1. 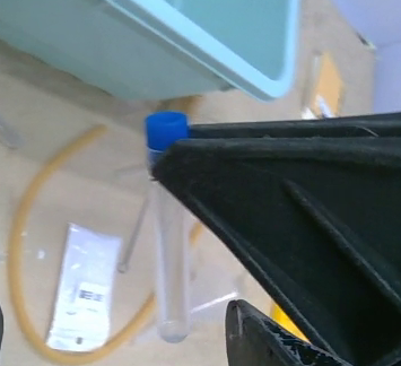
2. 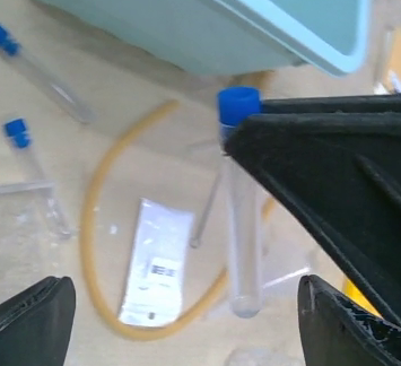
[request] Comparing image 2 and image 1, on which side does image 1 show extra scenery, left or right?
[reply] right
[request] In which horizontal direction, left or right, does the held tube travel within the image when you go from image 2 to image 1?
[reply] left
